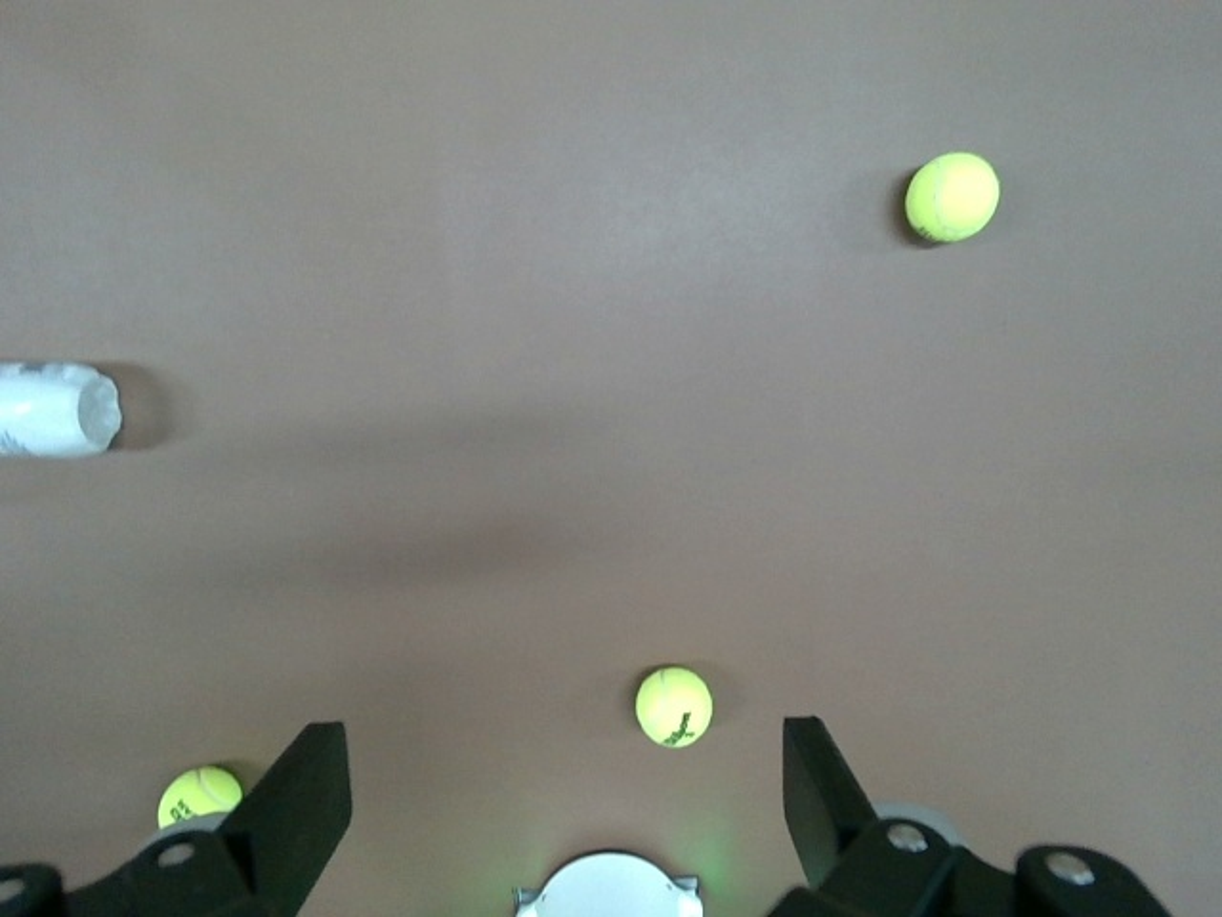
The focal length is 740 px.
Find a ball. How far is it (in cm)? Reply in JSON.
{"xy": [673, 698], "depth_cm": 64.2}
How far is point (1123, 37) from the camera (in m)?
0.58
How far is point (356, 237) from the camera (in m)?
0.60
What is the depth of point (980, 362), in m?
0.63
